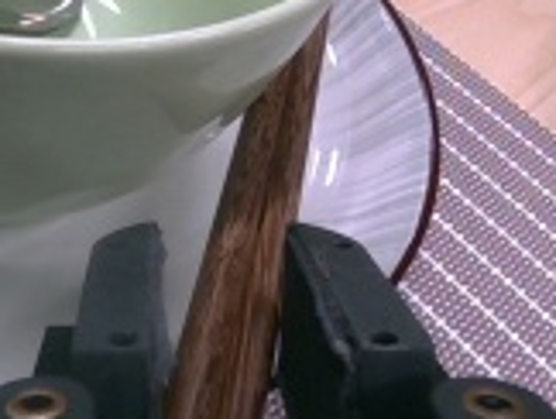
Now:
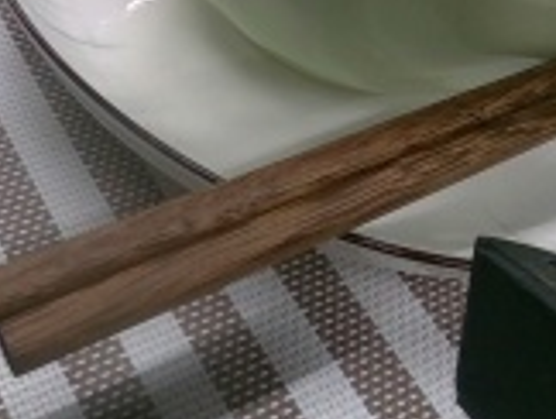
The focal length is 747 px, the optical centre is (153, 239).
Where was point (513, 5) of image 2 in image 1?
[53, 146]
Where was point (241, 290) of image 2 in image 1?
out of view
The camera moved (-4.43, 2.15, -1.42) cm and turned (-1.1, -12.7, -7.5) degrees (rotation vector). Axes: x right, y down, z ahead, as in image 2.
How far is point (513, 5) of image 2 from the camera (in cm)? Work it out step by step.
Same point in image 1: (53, 146)
Lens distortion: small
With the camera's turn undone = (53, 146) rotated by (1.1, 12.7, 7.5) degrees = (233, 130)
Disparity in x = 233 − 513 = -280 px
Pixels from centre = 233 − 153 = 80 px
Depth = (focal length × move right − pixels from centre × move ahead) ÷ disparity = (747 × (-4.43) − 80 × (-1.42)) ÷ (-280) = (-3309.21 − (-113.6)) ÷ (-280) = -3195.61 ÷ (-280) = 11.4 cm
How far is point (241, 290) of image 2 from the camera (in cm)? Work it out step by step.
Same point in image 1: out of view, so can't triangulate
Estimated depth ≈ 14.2 cm
